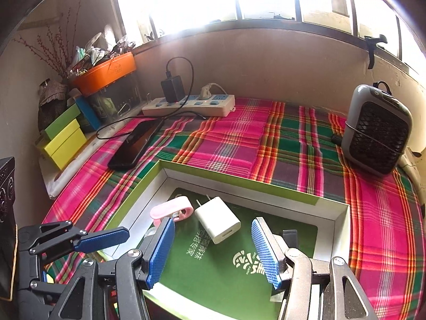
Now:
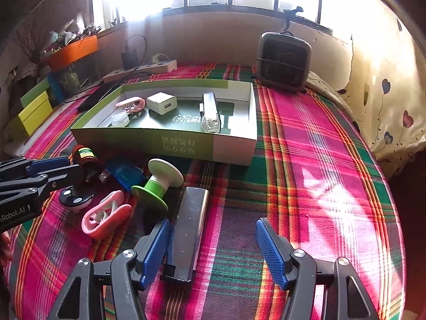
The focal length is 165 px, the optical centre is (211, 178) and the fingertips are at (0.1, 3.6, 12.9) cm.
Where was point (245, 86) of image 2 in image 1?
[338, 204]
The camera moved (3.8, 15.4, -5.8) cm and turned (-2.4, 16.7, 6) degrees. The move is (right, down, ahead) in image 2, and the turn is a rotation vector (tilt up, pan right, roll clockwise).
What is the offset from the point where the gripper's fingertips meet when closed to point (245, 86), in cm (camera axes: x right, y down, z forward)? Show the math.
In image 1: (338, 204)
Lens distortion: too large to triangulate
Depth by eye ≈ 22.2 cm
Right of the camera ≈ 5.1 cm
Down from the camera ≈ -14.3 cm
Offset = (right, down, depth) - fingertips = (5.1, -14.3, 22.2) - (0.1, 3.6, 12.9) = (5.0, -17.9, 9.3) cm
Between the fingers? no
